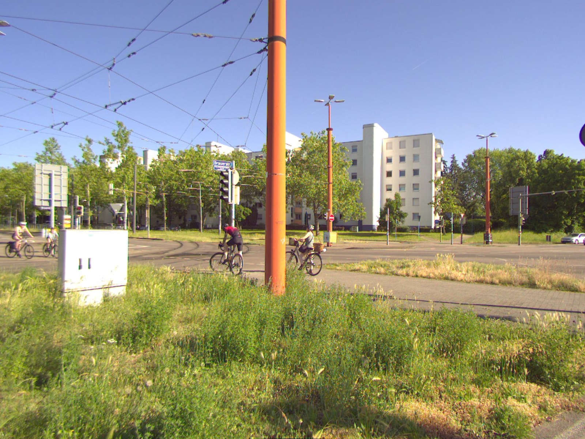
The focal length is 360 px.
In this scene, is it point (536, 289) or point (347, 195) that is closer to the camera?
point (536, 289)

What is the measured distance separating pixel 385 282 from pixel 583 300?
4.24 metres

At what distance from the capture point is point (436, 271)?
37.2 feet

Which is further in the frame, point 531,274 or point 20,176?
point 20,176

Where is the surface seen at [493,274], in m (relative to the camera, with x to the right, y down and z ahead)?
(5.83, 1.53, 10.41)

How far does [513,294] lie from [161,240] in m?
31.3

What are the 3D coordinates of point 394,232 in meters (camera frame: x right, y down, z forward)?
(16.71, 2.08, 58.80)

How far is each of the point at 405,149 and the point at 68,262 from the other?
71547mm

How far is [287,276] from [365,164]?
2610 inches

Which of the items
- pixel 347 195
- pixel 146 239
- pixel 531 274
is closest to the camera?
pixel 531 274

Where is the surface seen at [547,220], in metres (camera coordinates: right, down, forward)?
(40.47, 0.11, 56.76)

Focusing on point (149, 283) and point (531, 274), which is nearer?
point (149, 283)

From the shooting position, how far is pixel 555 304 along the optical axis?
6913mm

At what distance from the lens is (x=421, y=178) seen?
69.9 meters

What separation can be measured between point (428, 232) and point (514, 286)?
50981 millimetres

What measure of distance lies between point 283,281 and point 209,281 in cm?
164

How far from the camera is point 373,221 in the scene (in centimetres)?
7032

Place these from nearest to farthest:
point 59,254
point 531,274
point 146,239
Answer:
point 59,254
point 531,274
point 146,239

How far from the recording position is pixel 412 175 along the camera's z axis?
70733 mm

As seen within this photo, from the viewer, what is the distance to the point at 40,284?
6.86 meters

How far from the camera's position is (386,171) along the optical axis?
76.4 metres

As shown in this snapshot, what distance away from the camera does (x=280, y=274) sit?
763 cm

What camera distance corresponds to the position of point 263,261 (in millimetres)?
7670
